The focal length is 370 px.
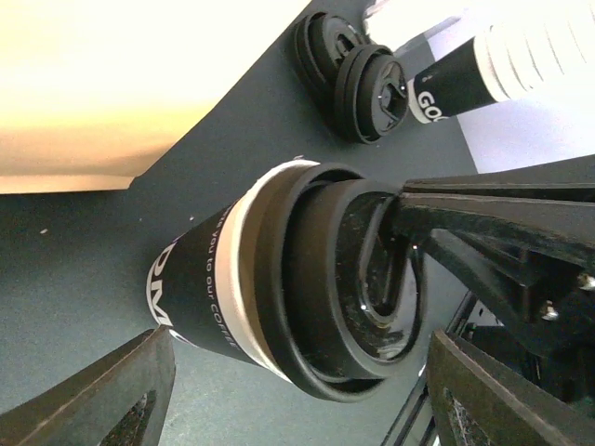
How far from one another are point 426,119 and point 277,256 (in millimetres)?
427

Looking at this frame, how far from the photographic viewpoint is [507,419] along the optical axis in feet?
0.197

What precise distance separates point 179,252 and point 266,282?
0.234 feet

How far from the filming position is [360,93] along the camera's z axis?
31.2 centimetres

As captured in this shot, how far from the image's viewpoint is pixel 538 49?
0.354 metres

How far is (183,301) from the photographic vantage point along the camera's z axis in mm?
152

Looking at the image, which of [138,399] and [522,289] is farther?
[522,289]

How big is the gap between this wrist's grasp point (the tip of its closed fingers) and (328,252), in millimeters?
29

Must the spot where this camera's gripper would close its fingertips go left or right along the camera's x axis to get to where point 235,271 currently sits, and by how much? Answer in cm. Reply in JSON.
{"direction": "left", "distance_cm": 2.1}

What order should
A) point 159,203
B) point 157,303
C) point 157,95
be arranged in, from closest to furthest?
1. point 157,95
2. point 157,303
3. point 159,203

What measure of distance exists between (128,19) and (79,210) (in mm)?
137

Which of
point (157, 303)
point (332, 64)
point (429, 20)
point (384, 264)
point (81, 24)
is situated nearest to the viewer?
point (81, 24)

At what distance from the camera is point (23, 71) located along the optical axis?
8.6cm

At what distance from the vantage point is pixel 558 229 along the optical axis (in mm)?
108

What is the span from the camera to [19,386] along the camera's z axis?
0.157 m

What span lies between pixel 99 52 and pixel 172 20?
2.0 centimetres

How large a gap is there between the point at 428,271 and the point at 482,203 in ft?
1.020

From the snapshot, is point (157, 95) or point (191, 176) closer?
point (157, 95)

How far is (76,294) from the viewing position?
0.179m

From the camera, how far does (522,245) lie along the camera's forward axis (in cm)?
11.6

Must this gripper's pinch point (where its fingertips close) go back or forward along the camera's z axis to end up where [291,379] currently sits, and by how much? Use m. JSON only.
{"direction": "forward", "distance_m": 0.019}

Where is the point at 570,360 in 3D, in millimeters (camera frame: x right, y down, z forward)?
(96, 48, 127)

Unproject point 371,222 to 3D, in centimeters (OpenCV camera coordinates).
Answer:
(2.6, -0.1, 13.1)

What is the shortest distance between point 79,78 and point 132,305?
0.134 m

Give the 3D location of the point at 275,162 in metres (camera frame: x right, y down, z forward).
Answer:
(-0.018, -0.050, 0.288)

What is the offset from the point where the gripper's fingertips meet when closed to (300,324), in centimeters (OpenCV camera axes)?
(0.0, -0.3, 1.6)
